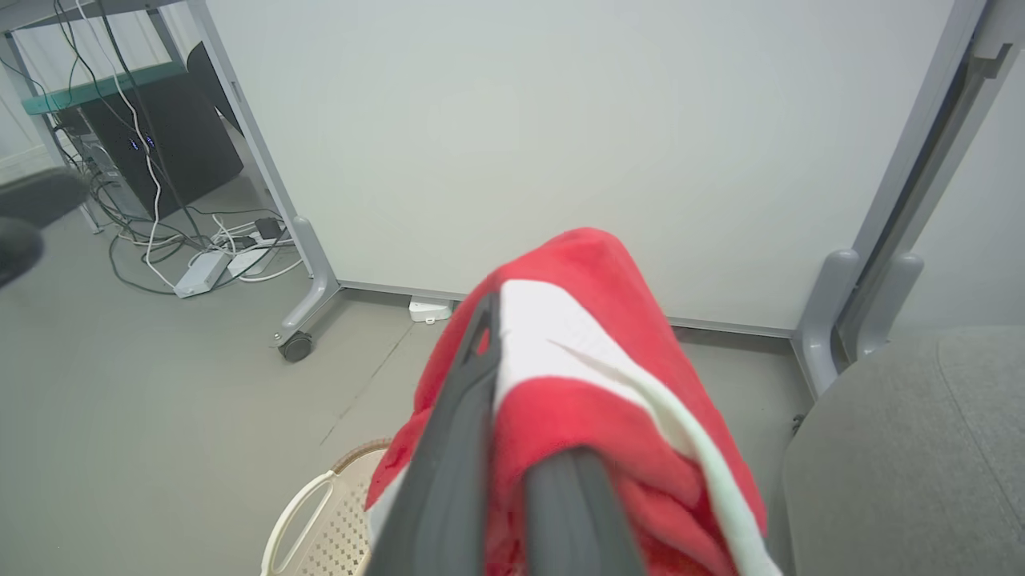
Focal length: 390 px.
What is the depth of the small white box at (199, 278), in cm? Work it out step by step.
Actual span ~ 16.6 cm
Endpoints: (186, 297), (220, 252)
Span in pixels = sqrt((220 - 186)**2 + (297 - 252)**2) = 56 px
Distance from the camera = focal length * actual span / span in pixels = 390 * 16.6 / 56 = 115.6 cm
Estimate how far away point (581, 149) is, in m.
0.55
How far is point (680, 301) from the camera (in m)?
0.67
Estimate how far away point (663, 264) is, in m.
0.63
